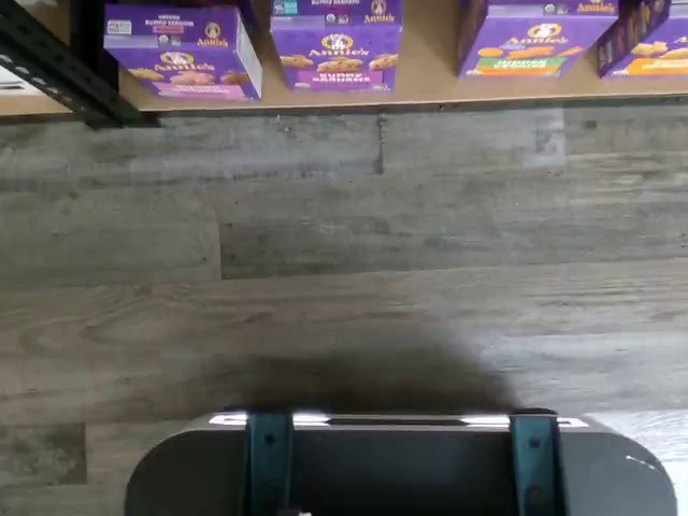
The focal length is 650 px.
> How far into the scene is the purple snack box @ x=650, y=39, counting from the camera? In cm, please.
72.7
